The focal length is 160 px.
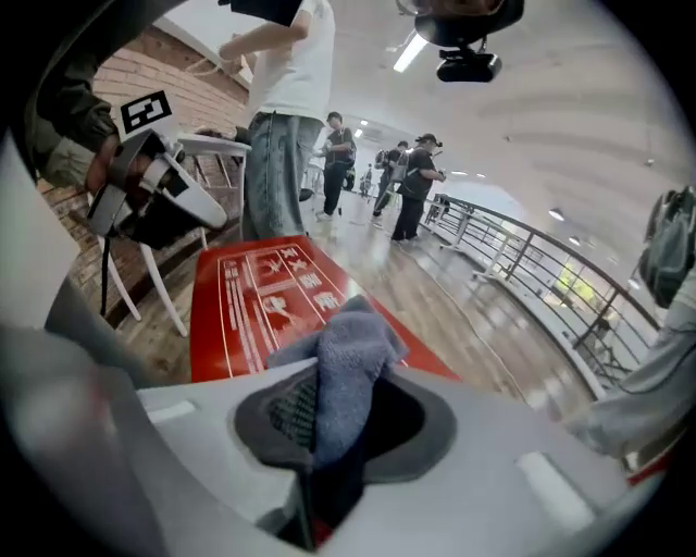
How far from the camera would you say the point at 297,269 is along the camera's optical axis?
0.213 m

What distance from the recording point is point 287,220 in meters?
0.648

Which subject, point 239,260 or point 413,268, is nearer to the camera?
point 239,260

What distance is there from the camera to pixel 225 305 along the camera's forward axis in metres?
0.144

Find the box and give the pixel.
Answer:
(246,314)

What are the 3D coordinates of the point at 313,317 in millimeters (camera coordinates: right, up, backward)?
(-33, -39, -153)

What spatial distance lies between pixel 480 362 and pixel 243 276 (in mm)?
1246

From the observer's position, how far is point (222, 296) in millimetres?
152

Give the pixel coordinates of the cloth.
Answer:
(349,358)

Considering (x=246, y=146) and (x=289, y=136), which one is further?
(x=246, y=146)

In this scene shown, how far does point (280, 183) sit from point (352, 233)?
169.3 cm

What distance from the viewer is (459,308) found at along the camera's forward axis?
1.243 m

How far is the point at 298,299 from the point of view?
6.65 inches

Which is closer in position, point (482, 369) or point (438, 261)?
point (482, 369)

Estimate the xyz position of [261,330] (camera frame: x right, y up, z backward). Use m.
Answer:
(-0.076, -0.047, -0.131)

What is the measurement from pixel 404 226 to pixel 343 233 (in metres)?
0.910

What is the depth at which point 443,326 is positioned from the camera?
1011 millimetres

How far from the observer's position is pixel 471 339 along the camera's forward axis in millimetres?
946

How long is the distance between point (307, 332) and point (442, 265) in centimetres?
226.5
